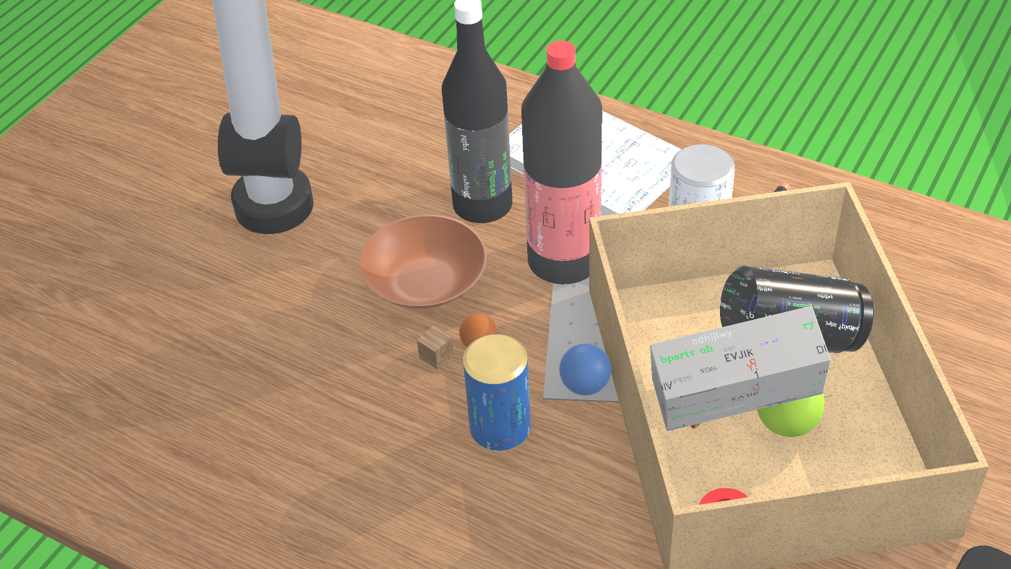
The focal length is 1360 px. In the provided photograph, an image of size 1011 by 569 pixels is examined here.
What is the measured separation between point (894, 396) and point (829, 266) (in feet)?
0.667

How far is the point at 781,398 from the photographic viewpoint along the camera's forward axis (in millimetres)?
1376

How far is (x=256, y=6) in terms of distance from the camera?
59.94 inches

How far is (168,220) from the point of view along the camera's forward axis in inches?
67.73

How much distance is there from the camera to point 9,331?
1.601 meters

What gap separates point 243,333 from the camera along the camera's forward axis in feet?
5.192

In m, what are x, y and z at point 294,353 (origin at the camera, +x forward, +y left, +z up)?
(1.559, 0.242, -0.079)

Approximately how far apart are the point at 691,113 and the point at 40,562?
1.744m

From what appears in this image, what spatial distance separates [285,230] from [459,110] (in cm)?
28.6

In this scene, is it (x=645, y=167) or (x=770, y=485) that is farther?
(x=645, y=167)

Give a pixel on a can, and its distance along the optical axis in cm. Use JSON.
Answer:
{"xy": [497, 392], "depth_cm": 137.4}

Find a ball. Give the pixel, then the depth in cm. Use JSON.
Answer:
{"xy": [585, 369], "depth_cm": 145.6}

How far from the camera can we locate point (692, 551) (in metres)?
1.293

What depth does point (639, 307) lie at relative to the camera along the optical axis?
157.7cm

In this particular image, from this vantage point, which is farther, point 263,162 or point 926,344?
point 263,162

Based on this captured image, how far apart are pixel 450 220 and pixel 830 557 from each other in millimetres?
605

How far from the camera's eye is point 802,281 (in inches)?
56.00

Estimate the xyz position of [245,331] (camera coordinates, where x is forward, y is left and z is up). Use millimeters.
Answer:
(1586, 303, -54)

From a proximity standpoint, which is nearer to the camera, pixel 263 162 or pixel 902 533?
pixel 902 533
